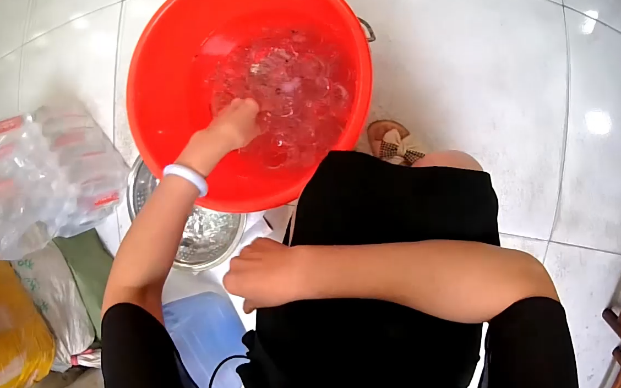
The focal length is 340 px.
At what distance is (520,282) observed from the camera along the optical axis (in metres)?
0.240

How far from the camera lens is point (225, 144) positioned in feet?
1.327

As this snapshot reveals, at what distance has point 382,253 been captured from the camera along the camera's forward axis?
27.7 cm

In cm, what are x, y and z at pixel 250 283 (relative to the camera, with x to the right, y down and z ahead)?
(-5.7, 8.5, 31.1)

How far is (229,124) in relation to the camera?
16.27 inches

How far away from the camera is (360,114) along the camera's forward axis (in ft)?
1.322

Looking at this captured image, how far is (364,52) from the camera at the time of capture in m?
0.387

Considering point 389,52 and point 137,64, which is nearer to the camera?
point 137,64

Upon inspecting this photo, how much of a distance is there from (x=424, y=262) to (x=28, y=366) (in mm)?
839

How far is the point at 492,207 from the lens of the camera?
32.3 cm

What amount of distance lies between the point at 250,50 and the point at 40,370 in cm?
90.3

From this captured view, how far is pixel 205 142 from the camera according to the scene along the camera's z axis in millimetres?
390

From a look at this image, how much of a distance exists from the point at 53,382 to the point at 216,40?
1.020m

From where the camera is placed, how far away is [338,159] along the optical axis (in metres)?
0.352

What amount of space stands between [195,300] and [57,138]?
575 millimetres

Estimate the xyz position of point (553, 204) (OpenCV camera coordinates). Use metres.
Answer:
(0.574, -0.001, 0.649)

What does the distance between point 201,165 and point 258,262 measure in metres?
0.143

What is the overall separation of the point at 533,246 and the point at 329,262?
2.157 feet

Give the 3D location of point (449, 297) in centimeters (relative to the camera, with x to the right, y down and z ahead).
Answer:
(11.7, 8.2, 25.4)
